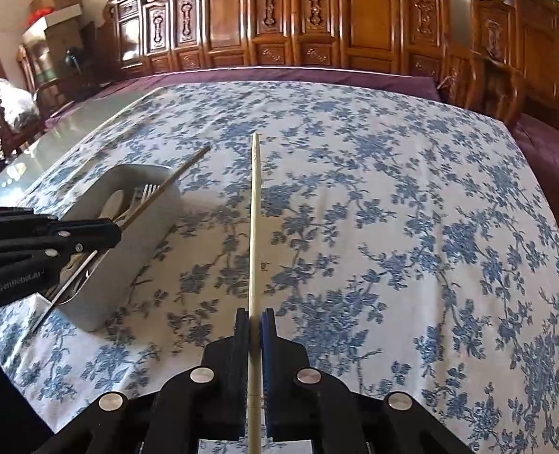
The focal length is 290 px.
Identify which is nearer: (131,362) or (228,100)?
(131,362)

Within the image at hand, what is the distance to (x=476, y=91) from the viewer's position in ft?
1.868

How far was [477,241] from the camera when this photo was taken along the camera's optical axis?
287 millimetres

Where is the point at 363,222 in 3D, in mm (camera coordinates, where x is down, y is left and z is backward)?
(-6, -94, -319)

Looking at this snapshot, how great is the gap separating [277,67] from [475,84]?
916 mm

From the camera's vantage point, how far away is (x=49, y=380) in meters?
0.194

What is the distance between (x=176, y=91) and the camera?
739 mm

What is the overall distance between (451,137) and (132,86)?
62.32 inches

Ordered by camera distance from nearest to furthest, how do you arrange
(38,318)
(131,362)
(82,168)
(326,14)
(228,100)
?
(131,362)
(38,318)
(82,168)
(228,100)
(326,14)

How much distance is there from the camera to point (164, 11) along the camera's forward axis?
1.256 metres

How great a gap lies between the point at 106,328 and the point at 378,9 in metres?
1.404

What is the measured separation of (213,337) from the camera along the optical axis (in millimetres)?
234

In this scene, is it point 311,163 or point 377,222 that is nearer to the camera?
point 377,222

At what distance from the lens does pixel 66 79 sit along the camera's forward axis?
1.364 m

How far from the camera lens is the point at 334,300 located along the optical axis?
25.3cm

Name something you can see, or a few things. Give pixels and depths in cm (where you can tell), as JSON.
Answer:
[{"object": "pale chopstick", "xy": [253, 221]}, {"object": "floral tablecloth", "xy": [398, 210], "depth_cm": 32.8}]

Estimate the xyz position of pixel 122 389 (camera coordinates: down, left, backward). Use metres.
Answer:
(0.139, 0.134, -0.197)

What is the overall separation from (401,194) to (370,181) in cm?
4.5
